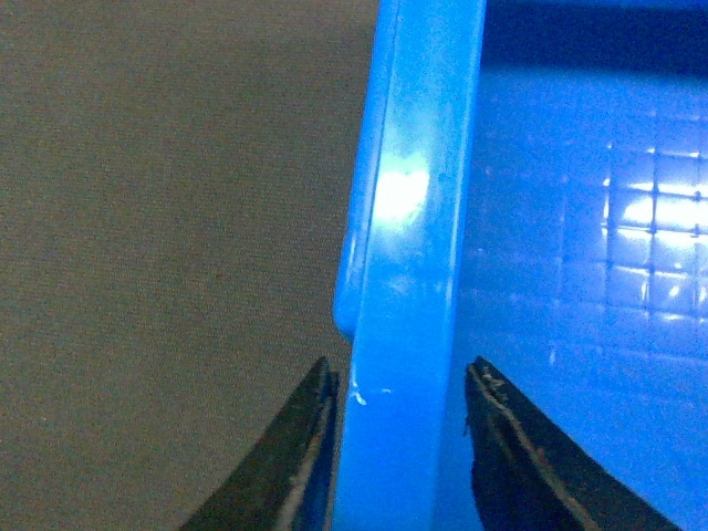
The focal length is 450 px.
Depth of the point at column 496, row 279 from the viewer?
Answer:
8.7 in
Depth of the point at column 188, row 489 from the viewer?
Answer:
8.5 in
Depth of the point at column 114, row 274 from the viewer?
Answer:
9.3 in
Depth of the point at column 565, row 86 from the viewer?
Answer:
9.5 in
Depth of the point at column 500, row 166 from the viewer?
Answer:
9.2 in
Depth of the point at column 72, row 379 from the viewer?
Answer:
9.0 in
